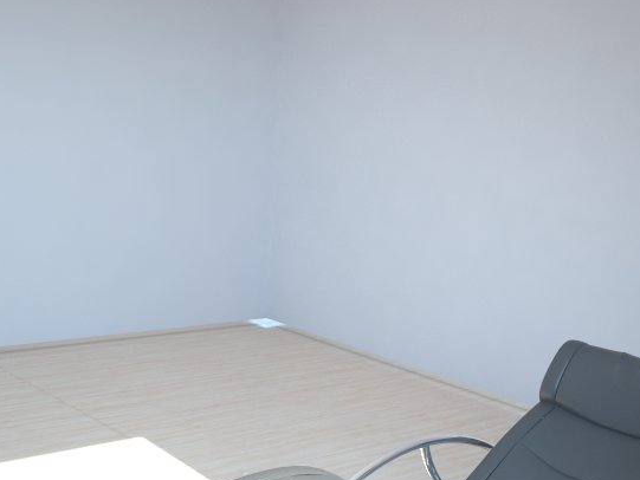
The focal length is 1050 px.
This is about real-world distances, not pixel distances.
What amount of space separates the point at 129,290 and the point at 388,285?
1833 mm

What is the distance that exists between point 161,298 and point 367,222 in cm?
160

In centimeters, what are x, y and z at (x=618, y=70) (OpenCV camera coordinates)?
(166, -94, 578)

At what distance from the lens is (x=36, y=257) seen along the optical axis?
276 inches

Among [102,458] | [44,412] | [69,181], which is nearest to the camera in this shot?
[102,458]

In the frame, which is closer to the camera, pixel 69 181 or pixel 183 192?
pixel 69 181

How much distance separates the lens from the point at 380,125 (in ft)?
23.8

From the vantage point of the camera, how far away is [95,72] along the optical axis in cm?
711

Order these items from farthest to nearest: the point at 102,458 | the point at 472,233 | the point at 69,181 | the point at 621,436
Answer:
the point at 69,181, the point at 472,233, the point at 102,458, the point at 621,436

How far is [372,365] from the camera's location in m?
7.21

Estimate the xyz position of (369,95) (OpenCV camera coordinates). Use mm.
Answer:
(348, -1002, 7334)

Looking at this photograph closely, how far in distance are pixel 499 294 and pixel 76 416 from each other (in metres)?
2.63

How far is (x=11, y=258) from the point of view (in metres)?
6.91

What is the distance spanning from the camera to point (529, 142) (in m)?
6.27

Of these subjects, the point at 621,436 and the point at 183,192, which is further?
the point at 183,192

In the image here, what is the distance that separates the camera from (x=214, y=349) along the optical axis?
7397mm

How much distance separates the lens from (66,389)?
20.4ft

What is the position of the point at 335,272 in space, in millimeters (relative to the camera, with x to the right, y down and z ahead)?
(115, 239, 7679)

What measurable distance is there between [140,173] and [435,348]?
2389 mm

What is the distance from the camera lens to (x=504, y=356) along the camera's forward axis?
255 inches

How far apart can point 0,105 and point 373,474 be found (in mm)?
3409

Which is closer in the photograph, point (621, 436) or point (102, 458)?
point (621, 436)

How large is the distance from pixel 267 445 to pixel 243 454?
0.66 ft
